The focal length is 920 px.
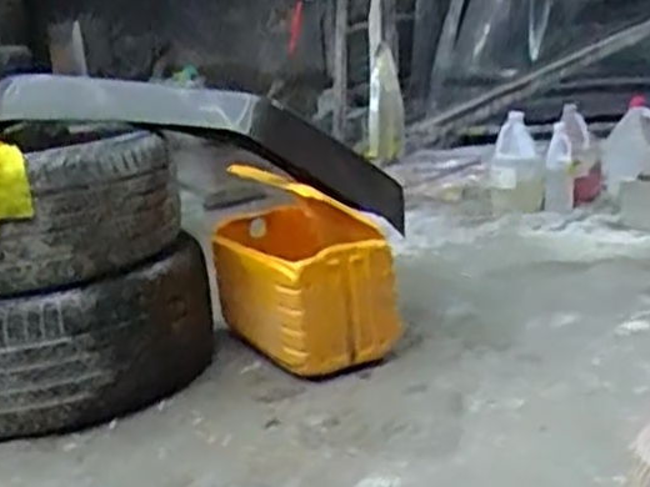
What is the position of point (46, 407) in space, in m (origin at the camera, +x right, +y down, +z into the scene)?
(-0.476, 0.281, 1.565)

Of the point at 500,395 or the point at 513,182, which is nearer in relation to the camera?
the point at 500,395

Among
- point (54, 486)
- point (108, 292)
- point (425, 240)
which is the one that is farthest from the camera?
point (425, 240)

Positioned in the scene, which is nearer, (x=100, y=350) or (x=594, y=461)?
(x=594, y=461)

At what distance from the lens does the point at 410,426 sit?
155.4cm

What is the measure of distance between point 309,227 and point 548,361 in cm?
59.5

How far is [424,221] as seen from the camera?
2789mm

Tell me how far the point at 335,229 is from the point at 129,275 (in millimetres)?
481

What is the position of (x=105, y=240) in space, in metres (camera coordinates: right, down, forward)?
(-0.393, -0.006, 1.643)

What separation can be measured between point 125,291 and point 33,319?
0.162m

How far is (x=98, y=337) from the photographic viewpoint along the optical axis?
1.585 m

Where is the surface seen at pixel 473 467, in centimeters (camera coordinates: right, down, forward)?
(21.4, 32.5, 133.8)

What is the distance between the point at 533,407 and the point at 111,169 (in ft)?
2.769

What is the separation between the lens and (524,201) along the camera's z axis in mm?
2722

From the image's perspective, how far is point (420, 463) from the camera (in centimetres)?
138.5

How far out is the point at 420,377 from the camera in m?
1.720

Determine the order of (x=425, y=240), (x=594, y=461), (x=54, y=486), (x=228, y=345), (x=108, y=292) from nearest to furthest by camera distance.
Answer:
(x=594, y=461)
(x=54, y=486)
(x=108, y=292)
(x=228, y=345)
(x=425, y=240)

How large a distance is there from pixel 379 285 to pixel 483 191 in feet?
4.194

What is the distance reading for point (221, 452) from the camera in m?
1.497

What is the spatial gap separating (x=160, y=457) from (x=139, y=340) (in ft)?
0.780

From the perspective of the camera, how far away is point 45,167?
1.576 m

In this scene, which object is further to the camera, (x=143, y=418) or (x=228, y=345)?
(x=228, y=345)

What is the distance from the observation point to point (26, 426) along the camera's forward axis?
156.5 cm
